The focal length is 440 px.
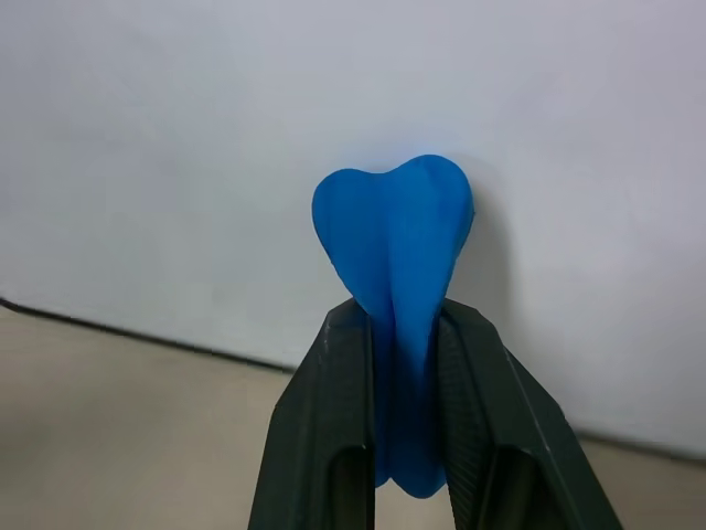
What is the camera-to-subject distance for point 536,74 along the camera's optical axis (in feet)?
0.31

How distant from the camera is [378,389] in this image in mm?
83

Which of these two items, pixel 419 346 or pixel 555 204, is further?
pixel 555 204

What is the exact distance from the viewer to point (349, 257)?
0.09m

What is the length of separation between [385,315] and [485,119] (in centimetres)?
5.3

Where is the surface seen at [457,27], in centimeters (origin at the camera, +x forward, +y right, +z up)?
(9.2, 2.3, 5.1)

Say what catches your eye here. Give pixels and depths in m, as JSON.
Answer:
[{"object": "blue eraser", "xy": [397, 236], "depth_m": 0.090}]

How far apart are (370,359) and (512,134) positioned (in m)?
0.07

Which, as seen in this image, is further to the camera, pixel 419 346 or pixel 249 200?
pixel 249 200

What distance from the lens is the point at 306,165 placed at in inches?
4.60

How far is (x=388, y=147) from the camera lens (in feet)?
0.36

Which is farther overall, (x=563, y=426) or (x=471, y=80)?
(x=471, y=80)

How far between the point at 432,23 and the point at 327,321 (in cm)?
6.7

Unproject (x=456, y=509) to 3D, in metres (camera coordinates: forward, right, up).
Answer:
(0.072, 0.018, -0.041)

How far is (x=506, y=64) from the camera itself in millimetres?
94

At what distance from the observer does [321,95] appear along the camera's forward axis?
10.6 cm

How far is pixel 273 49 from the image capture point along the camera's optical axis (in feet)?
0.33

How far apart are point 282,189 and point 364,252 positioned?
0.04 meters
